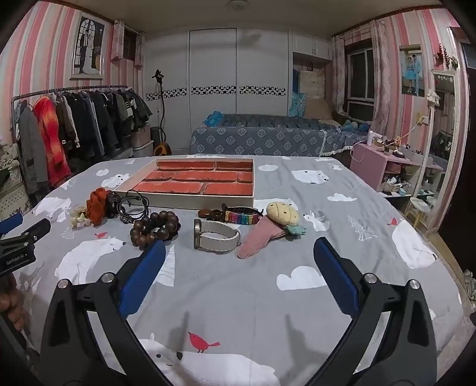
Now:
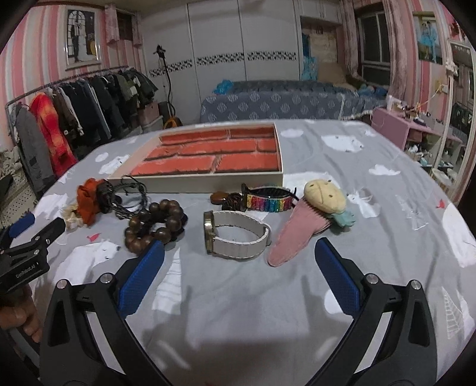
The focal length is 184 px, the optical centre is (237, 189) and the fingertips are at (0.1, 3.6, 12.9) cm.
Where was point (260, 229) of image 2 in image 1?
[233, 233]
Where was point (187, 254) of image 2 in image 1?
[180, 249]
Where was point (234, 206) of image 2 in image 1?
[215, 219]
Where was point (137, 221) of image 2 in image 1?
[141, 224]
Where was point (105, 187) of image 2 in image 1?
[113, 197]
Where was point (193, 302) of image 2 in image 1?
[183, 279]
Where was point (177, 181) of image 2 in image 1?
[172, 199]
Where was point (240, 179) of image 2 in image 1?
[221, 200]
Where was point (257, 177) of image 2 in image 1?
[234, 199]
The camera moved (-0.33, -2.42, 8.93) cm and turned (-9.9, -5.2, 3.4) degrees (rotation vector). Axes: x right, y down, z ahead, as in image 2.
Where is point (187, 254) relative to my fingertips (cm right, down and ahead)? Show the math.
Match in image 1: (180, 249)
Lens distortion: small
Without the rotation = (180, 249) rotated by (9.9, 5.2, -3.4) degrees = (202, 217)
Parallax in y = 217 − 254 = -37 px
Pixels from centre = 217 − 189 = 28 px
Depth = (focal length × move down − pixels from centre × move ahead) / parallax = (184 × (-2.42) − 28 × 8.93) / (-37) = (-445.28 − 250.04) / (-37) = -695.32 / (-37) = 18.8 cm
Right of the camera ≈ -5.5 cm
Down from the camera ≈ 7.2 cm
Offset = (right, down, depth) − fingertips = (-5.5, 7.2, 18.8) − (0.1, 3.6, 12.9) = (-5.6, 3.6, 5.9) cm
Between the fingers? no
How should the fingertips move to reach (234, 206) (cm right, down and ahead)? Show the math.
Match in image 1: (215, 219)
Lens distortion: small
Without the rotation = (215, 219) rotated by (9.9, 5.2, -3.4) degrees = (233, 188)
Parallax in y = 188 − 206 = -18 px
Pixels from centre = 188 − 189 = -1 px
Depth = (focal length × move down − pixels from centre × move ahead) / parallax = (184 × (-2.42) − (-1) × 8.93) / (-18) = (-445.28 − (-8.93)) / (-18) = -436.35 / (-18) = 24.2 cm
Right of the camera = (x − centre x) × depth / focal length = (234 − 237) × 24.2 / 184 = -0.4 cm
Down from the camera = (y − centre y) × depth / focal length = (206 − 189) × 24.2 / 184 = 2.2 cm
Offset = (right, down, depth) − fingertips = (-0.4, 2.2, 24.2) − (0.1, 3.6, 12.9) = (-0.5, -1.4, 11.3) cm
Between the fingers? no
